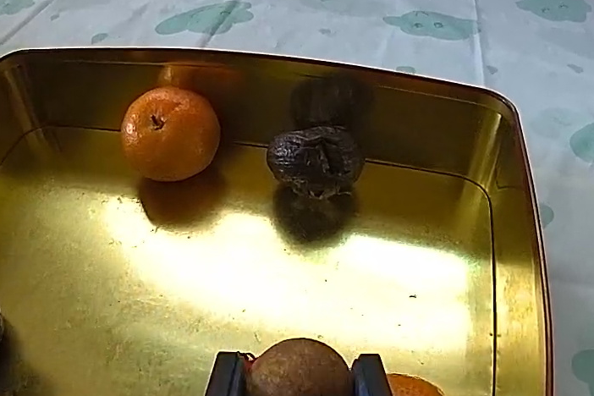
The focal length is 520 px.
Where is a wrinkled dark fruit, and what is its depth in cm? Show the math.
Pixel: (321, 161)
Edge pixels: (271, 170), (362, 155)
Size in the image = √((362 - 271)² + (170 - 155)²) = 92 px
Physical size ≈ 3.6 cm
Depth = focal length · physical size / size in the image = 520 · 3.6 / 92 = 20.3 cm
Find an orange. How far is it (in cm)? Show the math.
Pixel: (170, 126)
Edge pixels: (170, 86), (170, 181)
Size in the image = 181 - 86 = 95 px
Physical size ≈ 3.9 cm
Depth = focal length · physical size / size in the image = 520 · 3.9 / 95 = 21.3 cm
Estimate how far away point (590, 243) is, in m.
0.20
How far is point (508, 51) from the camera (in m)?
0.30
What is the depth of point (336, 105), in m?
0.21
